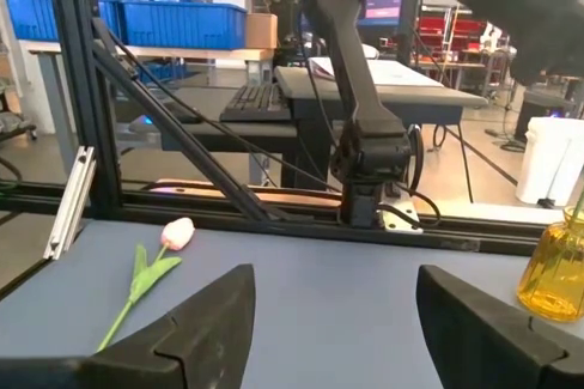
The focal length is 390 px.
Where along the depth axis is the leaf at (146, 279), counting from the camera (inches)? Roughly 15.8 in.
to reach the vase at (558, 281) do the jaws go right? Yes.
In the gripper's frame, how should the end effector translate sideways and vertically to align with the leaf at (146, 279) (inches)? Left: 6.8 in, down: 5.8 in.
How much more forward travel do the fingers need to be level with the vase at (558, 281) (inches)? Roughly 9.6 in.
